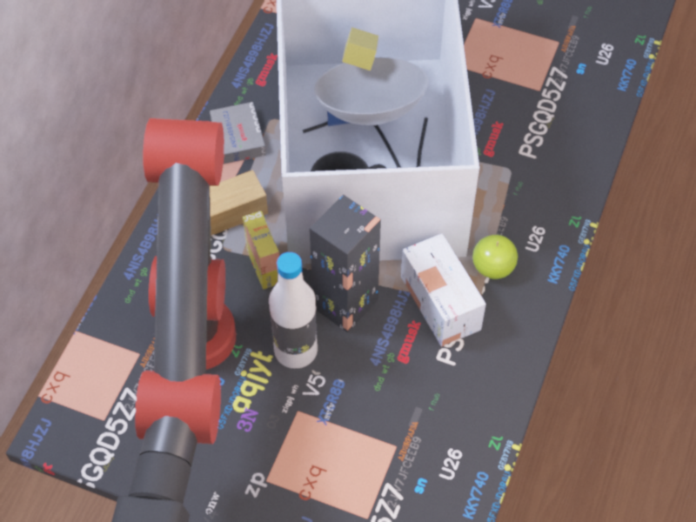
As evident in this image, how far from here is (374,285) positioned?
1800mm

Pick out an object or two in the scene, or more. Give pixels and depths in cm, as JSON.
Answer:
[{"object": "bottle", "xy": [292, 315], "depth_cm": 167.0}, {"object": "bowl", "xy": [371, 90], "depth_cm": 194.2}]

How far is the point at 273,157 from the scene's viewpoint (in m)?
1.98

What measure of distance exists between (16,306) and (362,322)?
2.525ft

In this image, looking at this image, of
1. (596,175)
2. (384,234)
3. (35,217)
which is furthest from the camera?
(35,217)

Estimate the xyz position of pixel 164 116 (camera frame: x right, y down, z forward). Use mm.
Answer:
(-383, -303, 2690)

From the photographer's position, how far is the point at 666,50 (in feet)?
9.55

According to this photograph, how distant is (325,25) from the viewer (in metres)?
2.00

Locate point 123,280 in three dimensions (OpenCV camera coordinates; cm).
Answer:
(-32.6, 2.8, 186.8)

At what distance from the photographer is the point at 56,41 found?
212.4 cm

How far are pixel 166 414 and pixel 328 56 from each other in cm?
78.6

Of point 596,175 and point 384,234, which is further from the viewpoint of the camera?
point 596,175

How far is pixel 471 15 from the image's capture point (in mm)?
2138

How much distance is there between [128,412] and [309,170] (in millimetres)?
471

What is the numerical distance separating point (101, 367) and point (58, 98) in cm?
60.5

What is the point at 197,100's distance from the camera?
283.5cm

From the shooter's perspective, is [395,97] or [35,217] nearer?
[395,97]

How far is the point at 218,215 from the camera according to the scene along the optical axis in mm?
1873
